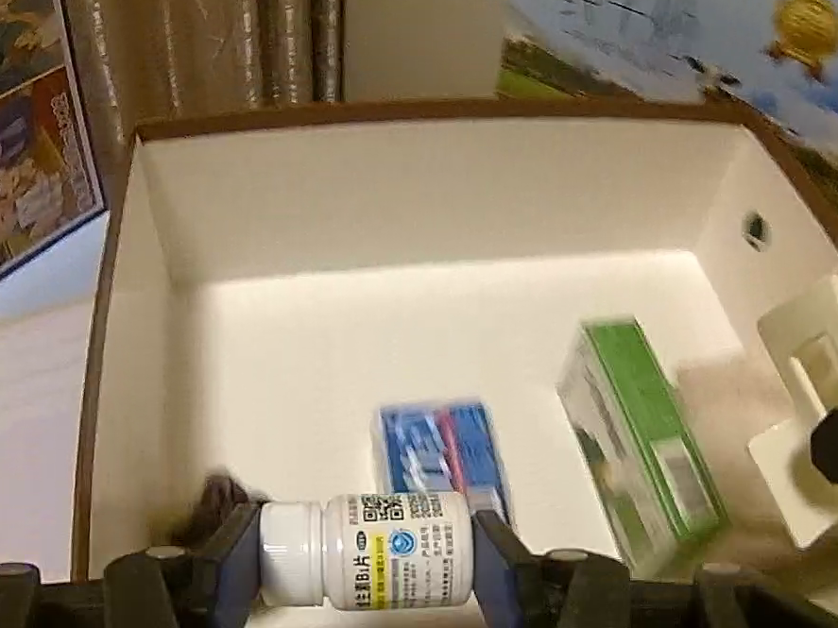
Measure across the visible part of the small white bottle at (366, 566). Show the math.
True span ≈ 2.4 cm
Opposite edges: (364, 495), (368, 608)
Span in the image = √((368 − 364)² + (608 − 495)²) = 113 px
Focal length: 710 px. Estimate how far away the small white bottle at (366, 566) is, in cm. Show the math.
Depth = focal length × true span / span in the image = 710 × 2.4 / 113 = 15.1 cm
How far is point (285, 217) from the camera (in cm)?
37.2
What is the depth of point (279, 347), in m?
0.381
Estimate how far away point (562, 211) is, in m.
0.396
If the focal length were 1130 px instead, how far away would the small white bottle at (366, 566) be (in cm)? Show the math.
Depth = focal length × true span / span in the image = 1130 × 2.4 / 113 = 24.0 cm
